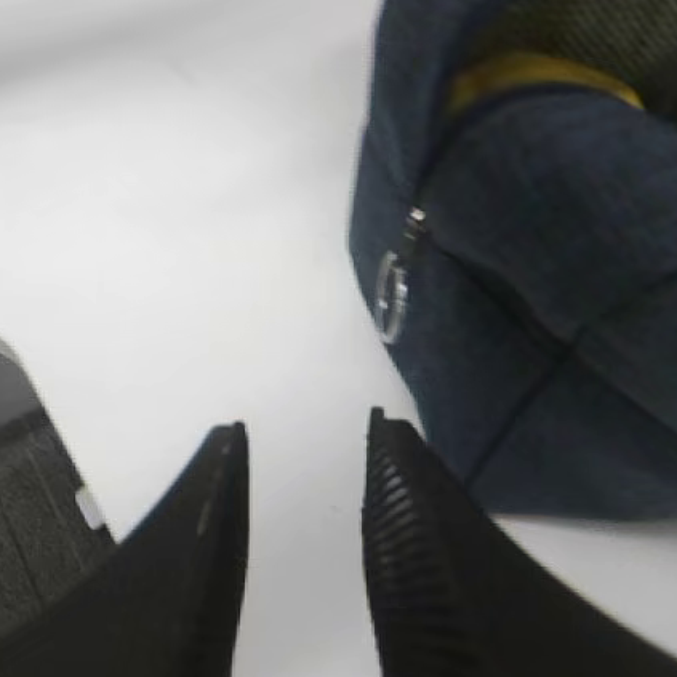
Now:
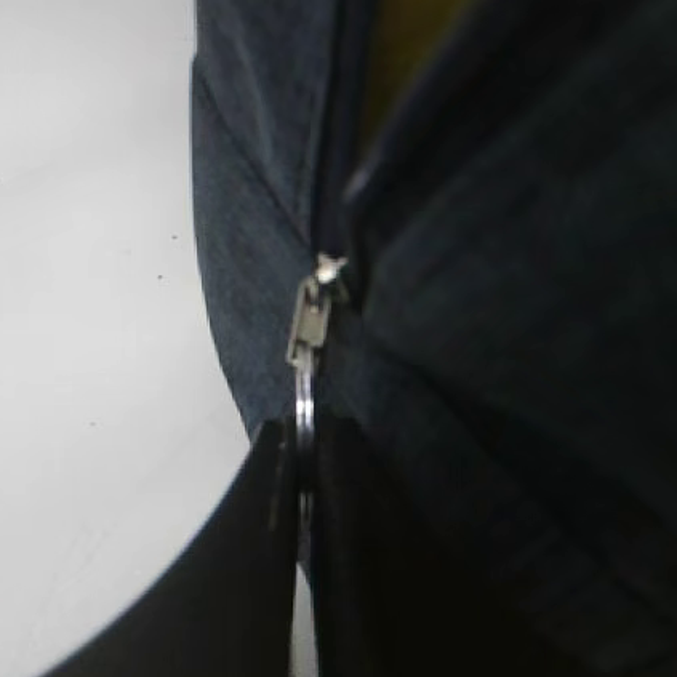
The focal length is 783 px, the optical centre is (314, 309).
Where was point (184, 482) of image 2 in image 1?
[338, 364]
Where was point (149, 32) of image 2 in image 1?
[312, 116]
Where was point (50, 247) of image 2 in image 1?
[258, 241]
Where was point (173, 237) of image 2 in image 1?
[329, 237]
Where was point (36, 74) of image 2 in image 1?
[244, 142]
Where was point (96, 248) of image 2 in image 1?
[284, 242]
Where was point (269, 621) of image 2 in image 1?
on the gripper
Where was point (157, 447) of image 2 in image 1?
[323, 346]
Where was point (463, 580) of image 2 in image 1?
on the gripper
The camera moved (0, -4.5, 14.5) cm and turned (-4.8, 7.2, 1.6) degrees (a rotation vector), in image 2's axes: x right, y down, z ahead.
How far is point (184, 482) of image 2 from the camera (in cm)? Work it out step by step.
Match in image 1: (338, 364)
Lens distortion: small
Corrected for the turn = (338, 364) rotated by (4.8, -7.2, -1.6) degrees = (240, 299)
Parallax in y = 299 - 482 = -183 px
Pixels from centre = 299 - 309 = -10 px
Depth = (focal length * move down - pixels from centre * move ahead) / parallax = (783 * (-4.5) - (-10) * 14.5) / (-183) = (-3523.5 - (-145)) / (-183) = -3378.5 / (-183) = 18.5 cm
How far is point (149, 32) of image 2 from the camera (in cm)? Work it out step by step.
Match in image 1: (312, 116)
Lens distortion: small
Corrected for the turn = (312, 116) rotated by (4.8, -7.2, -1.6) degrees = (205, 44)
Parallax in x = 205 - 149 = 56 px
Pixels from centre = 205 - 314 = -109 px
Depth = (focal length * move right - pixels from centre * move ahead) / parallax = (783 * 0 - (-109) * 14.5) / 56 = (0 - (-1580.5)) / 56 = 1580.5 / 56 = 28.2 cm
